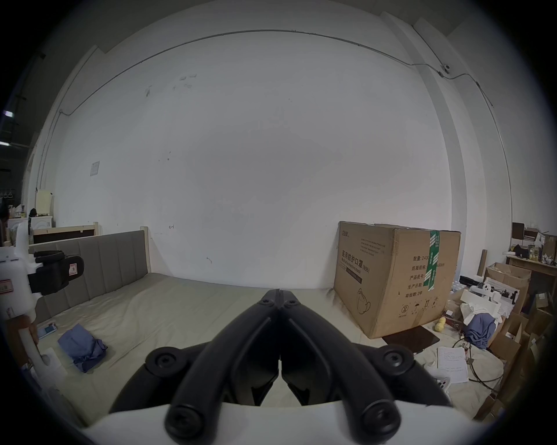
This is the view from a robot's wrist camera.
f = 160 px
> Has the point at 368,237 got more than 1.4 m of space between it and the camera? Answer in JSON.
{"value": false}
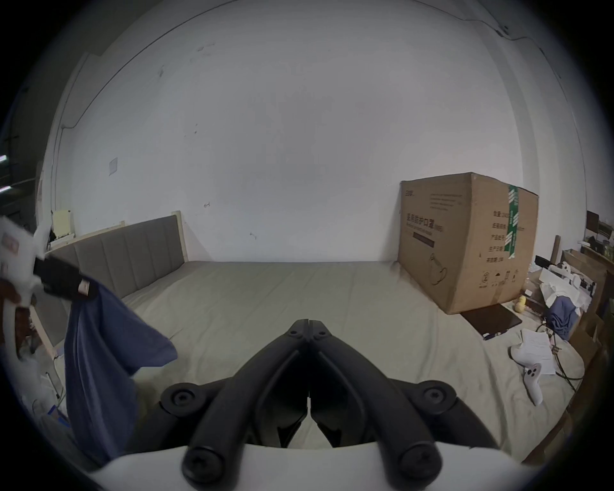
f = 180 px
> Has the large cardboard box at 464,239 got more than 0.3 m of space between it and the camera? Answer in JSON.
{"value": true}
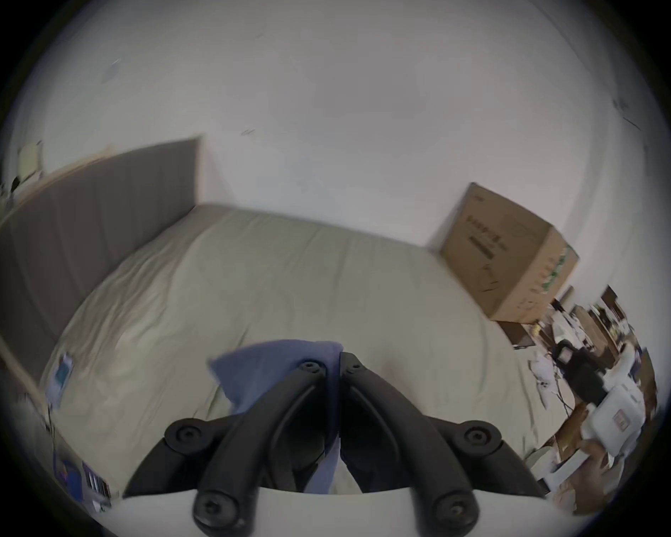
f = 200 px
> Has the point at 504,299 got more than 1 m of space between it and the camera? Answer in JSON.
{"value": false}
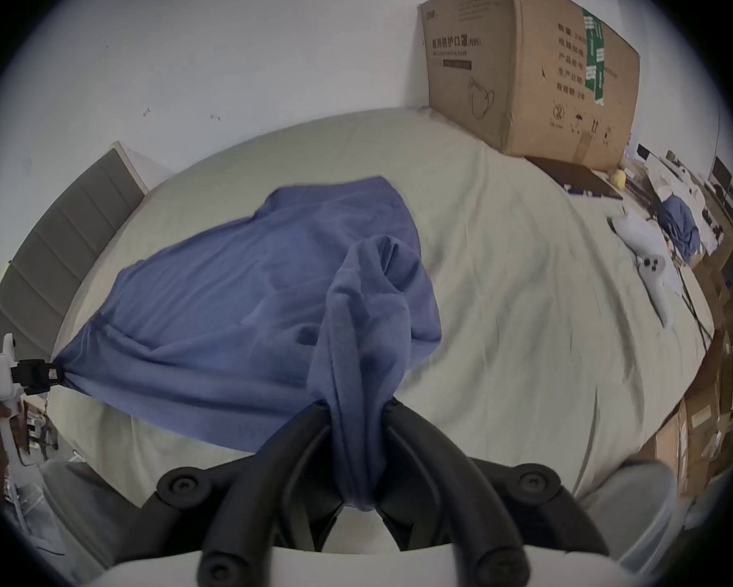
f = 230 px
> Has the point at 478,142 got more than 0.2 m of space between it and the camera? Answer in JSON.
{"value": true}
